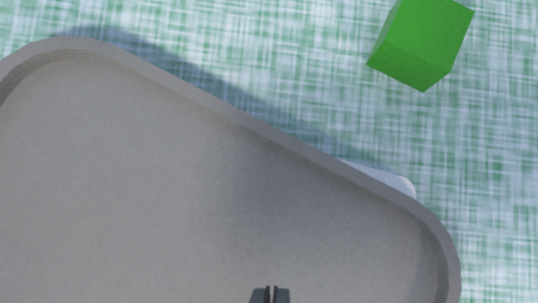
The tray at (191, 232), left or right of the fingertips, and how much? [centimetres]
left 4.2
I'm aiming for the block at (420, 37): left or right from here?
right
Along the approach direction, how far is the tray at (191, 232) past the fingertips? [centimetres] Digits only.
7.7
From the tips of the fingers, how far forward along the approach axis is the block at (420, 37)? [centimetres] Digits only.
11.6
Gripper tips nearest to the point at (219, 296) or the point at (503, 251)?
point at (219, 296)
